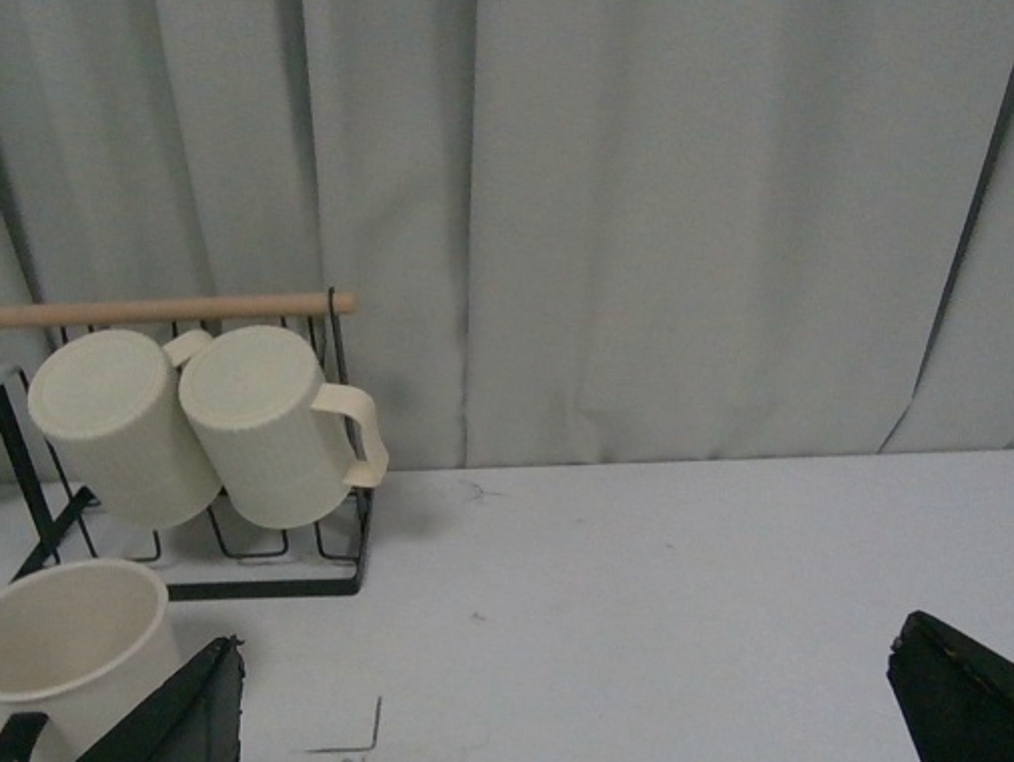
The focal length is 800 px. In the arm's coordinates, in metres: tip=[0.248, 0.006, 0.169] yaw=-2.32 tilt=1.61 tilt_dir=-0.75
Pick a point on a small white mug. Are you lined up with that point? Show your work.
Small white mug: at (75, 642)
Where the gripper would land if lowered straight down: below the image
Error right in the image ≈ -0.218 m
Error up in the image ≈ 0.239 m
Image right, in the arm's axes = (cos(yaw), sin(yaw)) = (cos(-2.32), sin(-2.32)) = (-0.681, -0.732)
Image up, in the arm's axes = (-sin(yaw), cos(yaw)) = (0.732, -0.681)
Move = error right × image right + error up × image up = -0.218 × (-0.681, -0.732) + 0.239 × (0.732, -0.681) = (0.323, -0.003) m
Goal = tip + move = (0.248, 0.006) + (0.323, -0.003) = (0.571, 0.003) m
Distance to move = √(0.323² + (-0.003)²) = 0.323 m
Lined up (within 0.02 m)? 0.323 ≥ 0.02, so no
